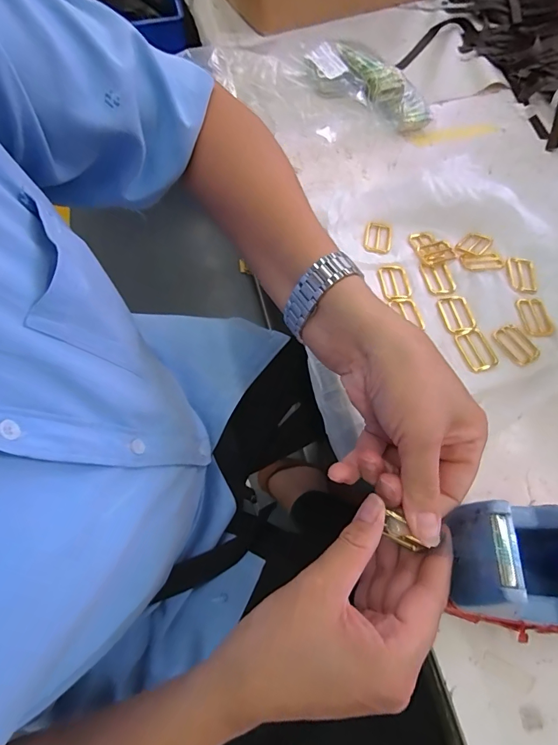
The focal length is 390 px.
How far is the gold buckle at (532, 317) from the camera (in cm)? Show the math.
Endpoints: (523, 298), (543, 337)
Real span ≈ 4.5 cm
Span in pixels = √((543 - 523)² + (337 - 298)²) = 44 px
Depth = focal length · real span / span in pixels = 390 · 4.5 / 44 = 39.9 cm
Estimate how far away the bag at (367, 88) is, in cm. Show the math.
Endpoints: (305, 55), (430, 116)
Real span ≈ 21.0 cm
Span in pixels = √((430 - 305)² + (116 - 55)²) = 139 px
Depth = focal length · real span / span in pixels = 390 · 21.0 / 139 = 58.9 cm
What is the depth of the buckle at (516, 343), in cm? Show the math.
Endpoints: (500, 327), (531, 363)
Real span ≈ 4.7 cm
Span in pixels = √((531 - 500)² + (363 - 327)²) = 48 px
Depth = focal length · real span / span in pixels = 390 · 4.7 / 48 = 38.2 cm
